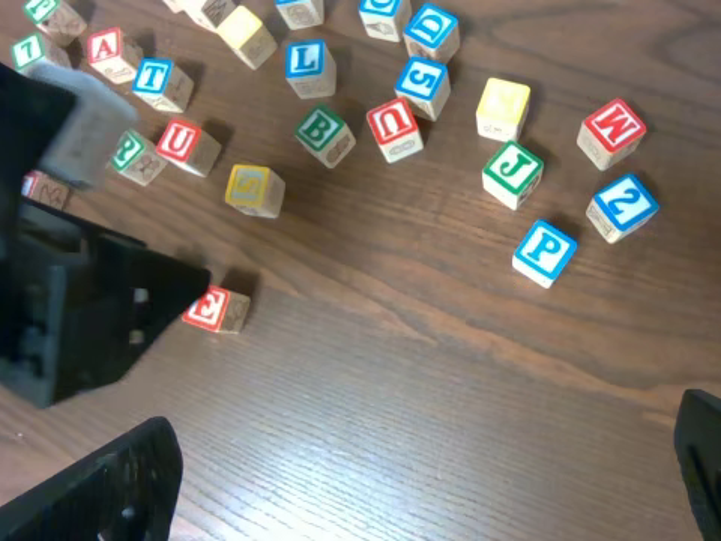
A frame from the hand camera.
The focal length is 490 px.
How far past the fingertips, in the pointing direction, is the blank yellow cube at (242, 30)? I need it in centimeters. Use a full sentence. In the pointing direction, the distance still to close between the jaws and the blank yellow cube at (242, 30) is 35.5 centimeters.
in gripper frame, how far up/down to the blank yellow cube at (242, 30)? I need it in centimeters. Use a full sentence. The up/down move of the end effector in its own frame that lines it up with the blank yellow cube at (242, 30) is 8.3 centimeters up.
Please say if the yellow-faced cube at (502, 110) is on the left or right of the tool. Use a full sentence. The lateral correction needed for the yellow-faced cube at (502, 110) is to the right.
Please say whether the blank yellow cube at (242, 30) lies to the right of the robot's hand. No.
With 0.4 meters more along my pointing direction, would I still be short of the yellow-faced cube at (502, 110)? No.
